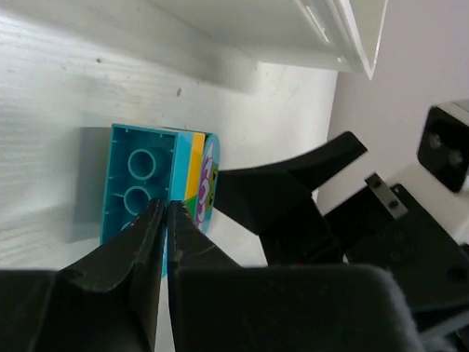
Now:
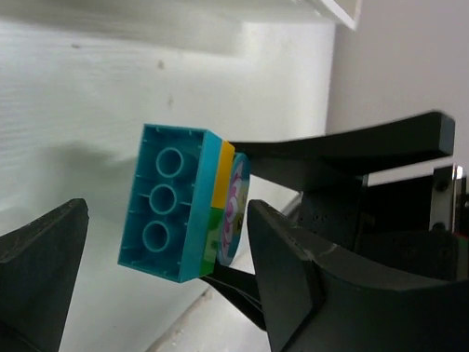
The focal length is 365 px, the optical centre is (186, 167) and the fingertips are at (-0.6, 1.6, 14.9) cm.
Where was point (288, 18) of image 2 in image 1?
[308, 61]
